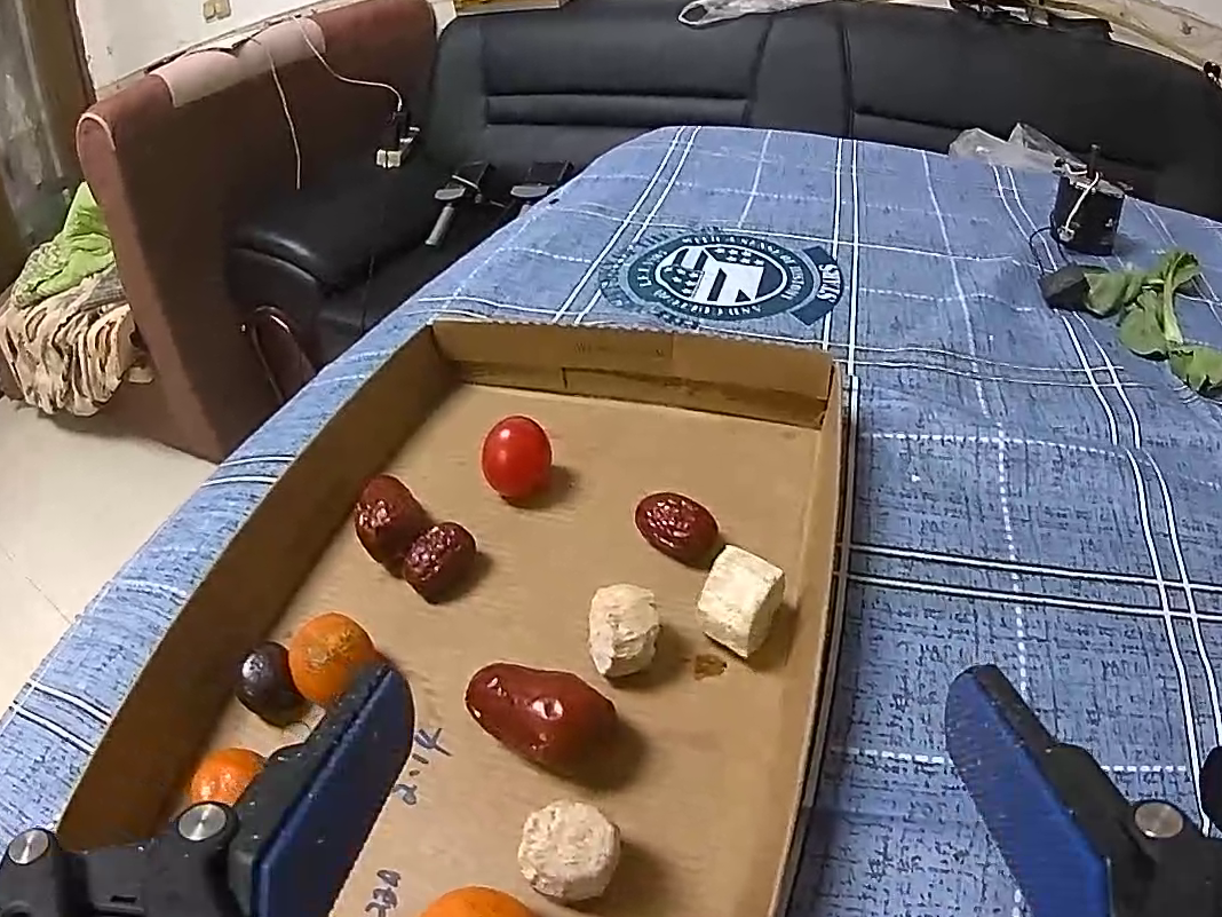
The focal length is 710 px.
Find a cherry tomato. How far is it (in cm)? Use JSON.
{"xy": [515, 453], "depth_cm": 27.0}
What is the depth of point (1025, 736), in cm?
8.6
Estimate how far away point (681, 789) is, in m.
0.193
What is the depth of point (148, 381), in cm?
131.4
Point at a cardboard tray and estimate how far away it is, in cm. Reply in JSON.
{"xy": [699, 867], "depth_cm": 17.5}
